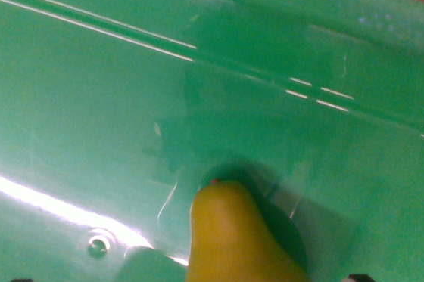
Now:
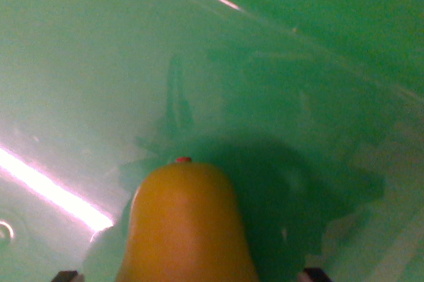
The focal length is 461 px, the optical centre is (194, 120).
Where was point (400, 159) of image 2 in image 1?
[352, 150]
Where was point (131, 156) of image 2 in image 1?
[177, 179]
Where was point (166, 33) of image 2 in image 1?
[187, 95]
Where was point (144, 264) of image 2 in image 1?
[204, 245]
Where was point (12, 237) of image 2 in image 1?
[106, 247]
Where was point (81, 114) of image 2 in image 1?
[139, 157]
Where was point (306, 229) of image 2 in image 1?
[301, 207]
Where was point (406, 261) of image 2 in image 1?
[369, 216]
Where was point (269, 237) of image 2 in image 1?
[278, 216]
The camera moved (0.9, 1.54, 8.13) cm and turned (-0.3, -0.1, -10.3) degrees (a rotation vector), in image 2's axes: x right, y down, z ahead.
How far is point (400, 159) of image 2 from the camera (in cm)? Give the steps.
In image 1: (352, 150)
Lens distortion: small
Corrected for the turn = (352, 150) rotated by (0.3, 0.1, 10.3) degrees = (345, 175)
Parallax in x = 345 − 400 = -55 px
Pixels from centre = 345 − 194 = 151 px
Depth = (focal length × move right − pixels from centre × move ahead) / parallax = (461 × 0.9 − 151 × 8.13) / (-55) = (414.9 − 1227.63) / (-55) = -812.73 / (-55) = 14.8 cm
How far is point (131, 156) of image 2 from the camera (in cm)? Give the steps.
In image 1: (177, 179)
Lens distortion: small
Corrected for the turn = (177, 179) rotated by (0.3, 0.1, 10.3) degrees = (168, 173)
Parallax in x = 168 − 131 = 37 px
Pixels from centre = 168 − 194 = -26 px
Depth = (focal length × move right − pixels from centre × move ahead) / parallax = (461 × 0.9 − (-26) × 8.13) / 37 = (414.9 − (-211.38)) / 37 = 626.28 / 37 = 16.9 cm
